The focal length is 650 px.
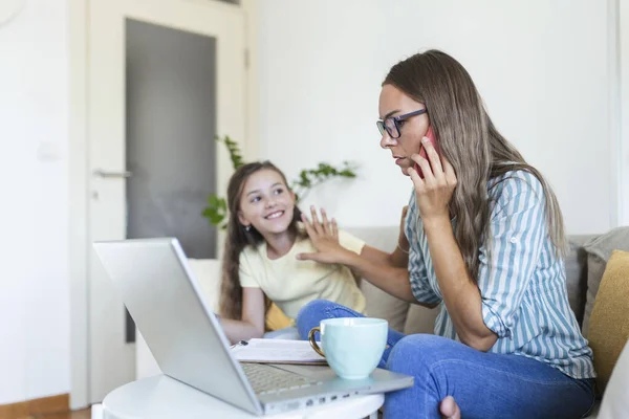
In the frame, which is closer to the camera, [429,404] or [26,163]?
[429,404]

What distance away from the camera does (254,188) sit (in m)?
1.96

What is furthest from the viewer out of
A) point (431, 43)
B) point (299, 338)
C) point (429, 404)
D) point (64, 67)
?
point (64, 67)

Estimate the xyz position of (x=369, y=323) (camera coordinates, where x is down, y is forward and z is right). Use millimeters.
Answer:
(160, 916, 77)

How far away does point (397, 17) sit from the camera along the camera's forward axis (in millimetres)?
2566

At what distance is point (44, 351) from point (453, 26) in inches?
84.4

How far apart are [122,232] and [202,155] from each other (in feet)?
1.98

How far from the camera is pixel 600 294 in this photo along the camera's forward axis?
1.41m

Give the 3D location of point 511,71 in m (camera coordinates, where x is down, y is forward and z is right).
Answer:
(-0.45, 2.13, 0.64)

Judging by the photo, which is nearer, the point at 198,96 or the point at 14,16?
the point at 14,16

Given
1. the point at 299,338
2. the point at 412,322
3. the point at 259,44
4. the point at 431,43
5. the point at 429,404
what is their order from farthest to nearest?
the point at 259,44 → the point at 431,43 → the point at 412,322 → the point at 299,338 → the point at 429,404

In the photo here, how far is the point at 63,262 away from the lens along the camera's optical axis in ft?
9.41

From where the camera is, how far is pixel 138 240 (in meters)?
0.85

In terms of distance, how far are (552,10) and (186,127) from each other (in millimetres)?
1920

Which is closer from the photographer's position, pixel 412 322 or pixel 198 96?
pixel 412 322

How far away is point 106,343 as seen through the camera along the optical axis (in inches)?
118

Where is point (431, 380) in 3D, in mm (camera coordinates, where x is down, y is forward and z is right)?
(256, 975, 175)

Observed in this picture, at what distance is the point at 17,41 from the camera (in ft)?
9.04

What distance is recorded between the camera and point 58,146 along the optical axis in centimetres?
286

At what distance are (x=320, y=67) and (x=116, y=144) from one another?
1.01 metres

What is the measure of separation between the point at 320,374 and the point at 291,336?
30.6 inches

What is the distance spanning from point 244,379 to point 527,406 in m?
0.55

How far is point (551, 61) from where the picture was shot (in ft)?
6.58
